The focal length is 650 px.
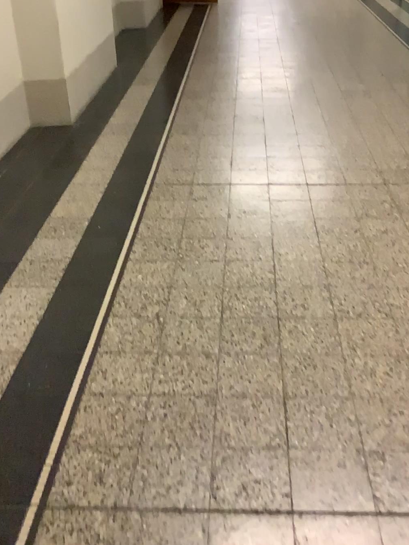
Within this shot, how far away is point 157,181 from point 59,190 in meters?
0.50

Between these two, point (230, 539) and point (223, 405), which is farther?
point (223, 405)

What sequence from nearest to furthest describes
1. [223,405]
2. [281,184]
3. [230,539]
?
[230,539] < [223,405] < [281,184]

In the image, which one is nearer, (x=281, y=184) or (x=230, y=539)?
(x=230, y=539)

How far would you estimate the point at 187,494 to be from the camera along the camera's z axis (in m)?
1.65

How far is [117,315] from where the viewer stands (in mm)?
2335

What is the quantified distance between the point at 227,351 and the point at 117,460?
21.3 inches

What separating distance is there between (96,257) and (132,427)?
100 cm

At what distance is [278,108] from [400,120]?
0.82m

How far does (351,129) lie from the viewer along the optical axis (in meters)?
4.02

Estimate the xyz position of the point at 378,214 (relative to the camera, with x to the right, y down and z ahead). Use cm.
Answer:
(81, -27, 298)

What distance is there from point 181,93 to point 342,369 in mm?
3179

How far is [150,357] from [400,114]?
2950mm

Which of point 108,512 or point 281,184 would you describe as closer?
point 108,512

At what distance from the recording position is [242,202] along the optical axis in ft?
10.2

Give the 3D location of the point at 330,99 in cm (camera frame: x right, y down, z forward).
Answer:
(91, -125, 456)

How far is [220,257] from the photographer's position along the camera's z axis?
2.66 metres

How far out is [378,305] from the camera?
234cm

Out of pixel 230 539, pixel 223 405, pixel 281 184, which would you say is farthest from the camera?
pixel 281 184

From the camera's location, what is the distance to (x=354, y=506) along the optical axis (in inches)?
63.1

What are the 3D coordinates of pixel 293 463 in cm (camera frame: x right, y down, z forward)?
(23, 50, 172)

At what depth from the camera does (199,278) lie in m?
2.52

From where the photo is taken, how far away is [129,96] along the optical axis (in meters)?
4.69
